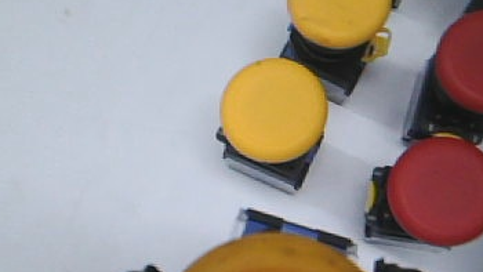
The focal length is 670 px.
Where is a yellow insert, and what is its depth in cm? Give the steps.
Pixel: (275, 100)
Edge pixels: (221, 110), (326, 110)
Size in the image = 326 - 221 = 105 px
Real size ~ 3.7 cm
Distance = focal length * real size / size in the image = 670 * 3.7 / 105 = 23.6 cm
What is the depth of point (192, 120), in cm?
31.5
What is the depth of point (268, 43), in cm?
32.3
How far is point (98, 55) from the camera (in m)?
0.322
